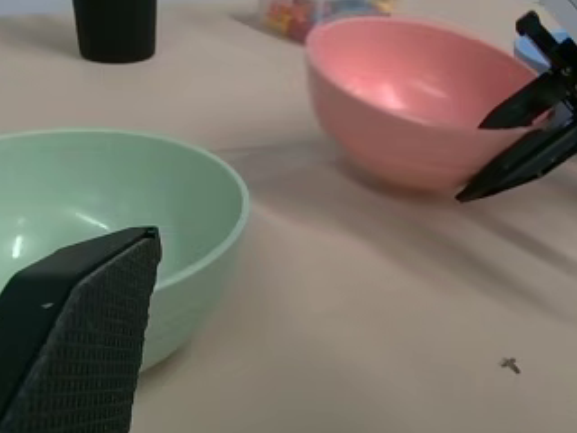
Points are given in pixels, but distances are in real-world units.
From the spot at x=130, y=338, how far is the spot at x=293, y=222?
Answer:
27.4 centimetres
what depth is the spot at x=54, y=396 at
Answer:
6.9 centimetres
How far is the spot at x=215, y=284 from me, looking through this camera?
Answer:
24.2 centimetres
